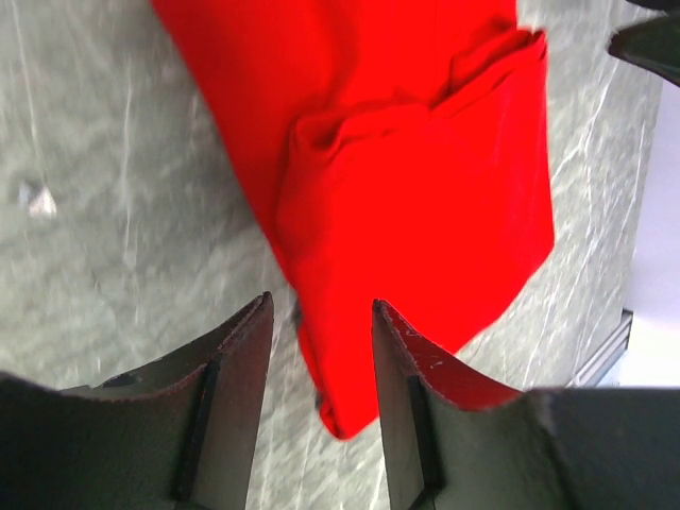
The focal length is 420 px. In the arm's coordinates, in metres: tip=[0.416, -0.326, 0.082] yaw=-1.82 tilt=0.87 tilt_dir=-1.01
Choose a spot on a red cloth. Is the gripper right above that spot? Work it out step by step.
Red cloth: pixel (405, 196)
Going straight down, the gripper lands at: (239, 263)
Gap right in the image ≈ 0.069 m
Gap up in the image ≈ 0.031 m
Image right, in the arm's axes = (cos(yaw), sin(yaw)) = (cos(-1.82), sin(-1.82)) = (-0.247, -0.969)
Image up, in the arm's axes = (-sin(yaw), cos(yaw)) = (0.969, -0.247)
Move = gap right * image right + gap up * image up = 0.069 * (-0.247, -0.969) + 0.031 * (0.969, -0.247) = (0.013, -0.075) m
Target = tip + move = (0.416, -0.326) + (0.013, -0.075) = (0.429, -0.401) m
Distance to move = sqrt(0.013^2 + (-0.075)^2) = 0.076 m
Lined up (within 0.02 m)? 0.076 >= 0.02, so no
